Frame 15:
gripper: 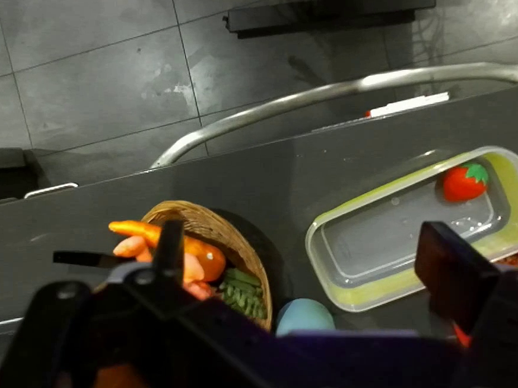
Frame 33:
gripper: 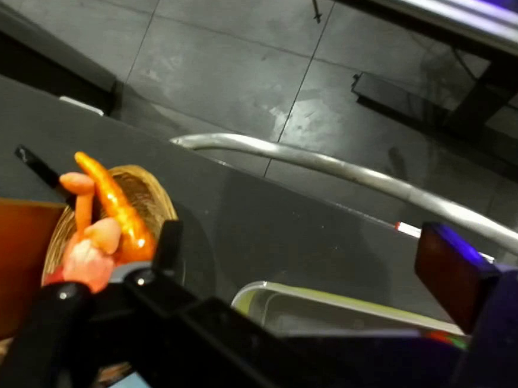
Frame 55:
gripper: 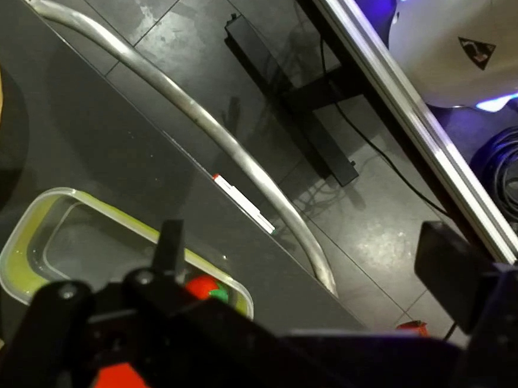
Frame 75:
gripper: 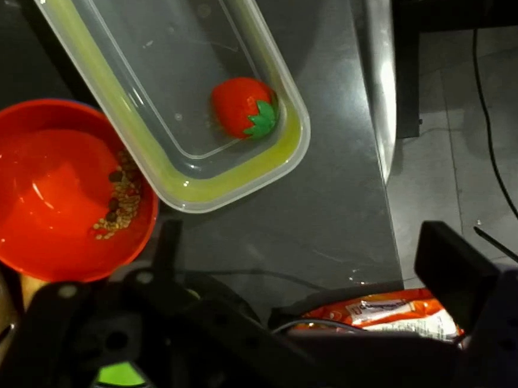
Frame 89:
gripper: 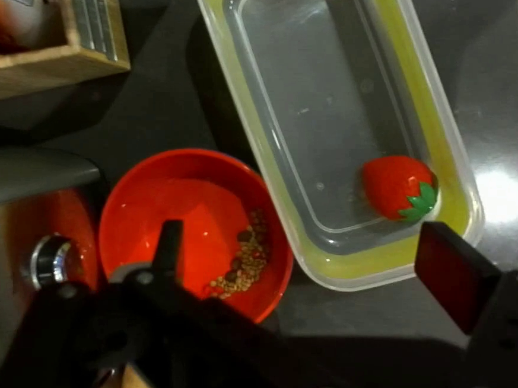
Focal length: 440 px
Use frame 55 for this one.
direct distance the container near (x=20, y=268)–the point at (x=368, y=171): 110.8 centimeters
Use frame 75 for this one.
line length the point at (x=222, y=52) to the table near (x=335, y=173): 13.3 centimeters
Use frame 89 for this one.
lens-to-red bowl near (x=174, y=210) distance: 36.1 centimeters
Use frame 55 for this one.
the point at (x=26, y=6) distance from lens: 41.5 centimeters
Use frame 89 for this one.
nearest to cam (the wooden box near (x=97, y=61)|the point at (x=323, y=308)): the wooden box near (x=97, y=61)
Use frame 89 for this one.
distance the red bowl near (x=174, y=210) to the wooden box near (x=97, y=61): 13.1 centimeters
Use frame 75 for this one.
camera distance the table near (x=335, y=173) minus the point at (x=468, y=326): 23.0 centimeters
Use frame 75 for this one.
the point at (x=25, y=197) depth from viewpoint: 35.4 centimeters
